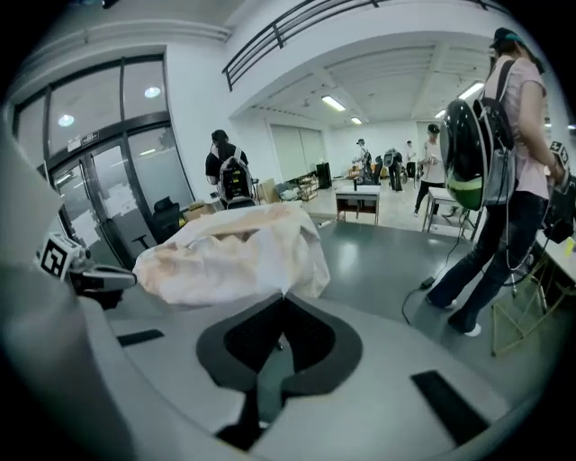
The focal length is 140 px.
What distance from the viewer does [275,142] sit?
3671 millimetres

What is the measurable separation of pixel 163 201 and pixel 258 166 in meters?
2.272

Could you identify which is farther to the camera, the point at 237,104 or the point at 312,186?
the point at 312,186

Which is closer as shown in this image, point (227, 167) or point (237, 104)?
point (227, 167)

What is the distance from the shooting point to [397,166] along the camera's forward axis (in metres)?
3.002

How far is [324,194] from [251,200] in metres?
3.785

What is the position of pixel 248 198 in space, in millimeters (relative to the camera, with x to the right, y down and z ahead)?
(-402, -306, 1413)

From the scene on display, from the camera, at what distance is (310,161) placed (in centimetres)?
509.5

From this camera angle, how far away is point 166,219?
1.582 m

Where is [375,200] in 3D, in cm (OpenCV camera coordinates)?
(113.6, -33.8, 152.6)

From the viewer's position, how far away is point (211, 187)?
8.034 ft

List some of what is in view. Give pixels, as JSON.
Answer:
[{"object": "bunched cloth", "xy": [235, 252]}]

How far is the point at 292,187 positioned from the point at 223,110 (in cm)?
266.8

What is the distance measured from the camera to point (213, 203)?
2.154 m

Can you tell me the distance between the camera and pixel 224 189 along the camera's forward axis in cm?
135.1

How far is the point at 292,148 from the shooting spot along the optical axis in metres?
4.213

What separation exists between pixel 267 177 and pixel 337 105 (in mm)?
2548
